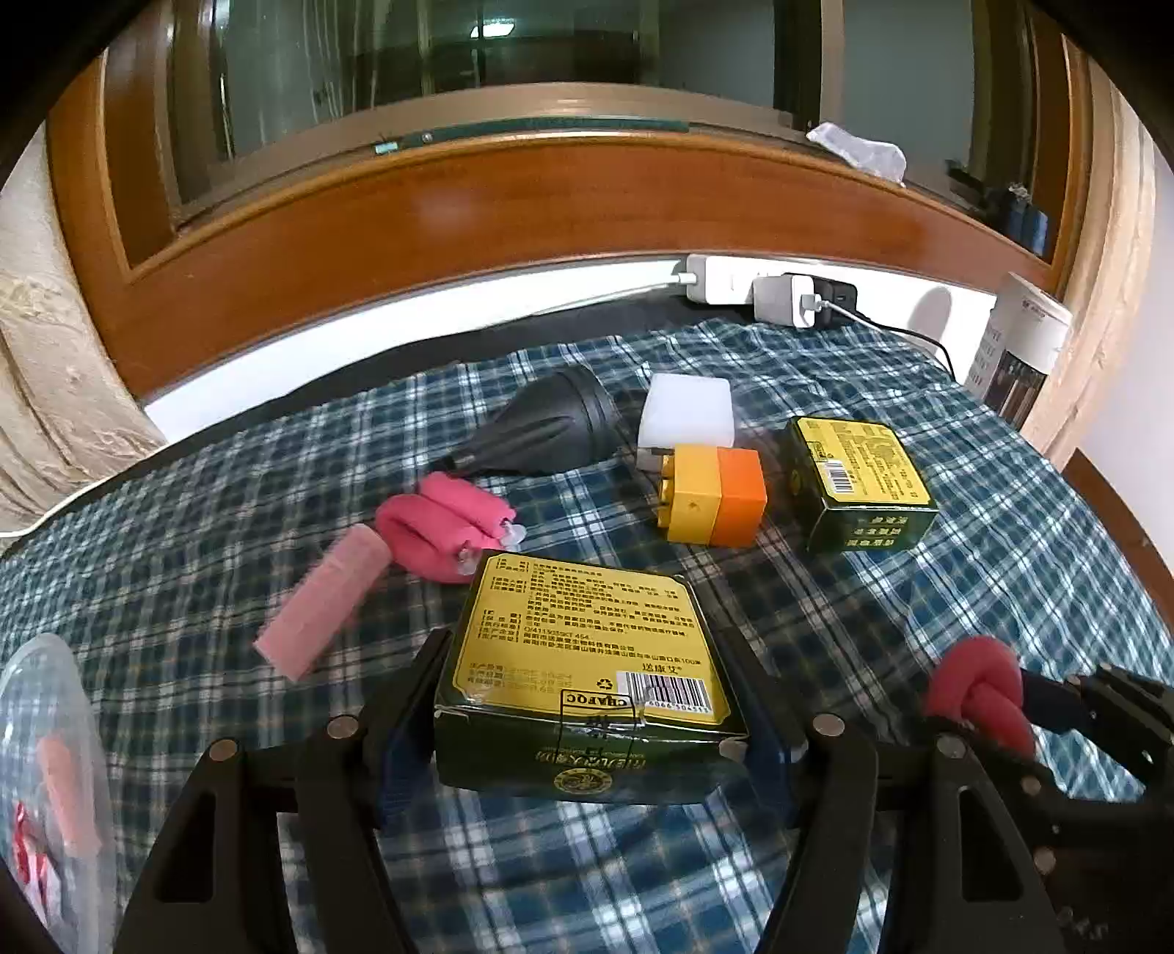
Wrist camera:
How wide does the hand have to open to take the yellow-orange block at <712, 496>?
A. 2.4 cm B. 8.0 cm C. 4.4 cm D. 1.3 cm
C.

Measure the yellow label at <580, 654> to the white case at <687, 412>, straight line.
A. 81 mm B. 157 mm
B.

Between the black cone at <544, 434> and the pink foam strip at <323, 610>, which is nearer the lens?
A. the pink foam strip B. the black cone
A.

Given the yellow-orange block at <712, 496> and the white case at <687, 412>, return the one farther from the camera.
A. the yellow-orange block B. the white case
B.

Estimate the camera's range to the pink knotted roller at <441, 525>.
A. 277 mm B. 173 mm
B.

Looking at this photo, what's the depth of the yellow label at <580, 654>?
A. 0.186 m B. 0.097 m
B.

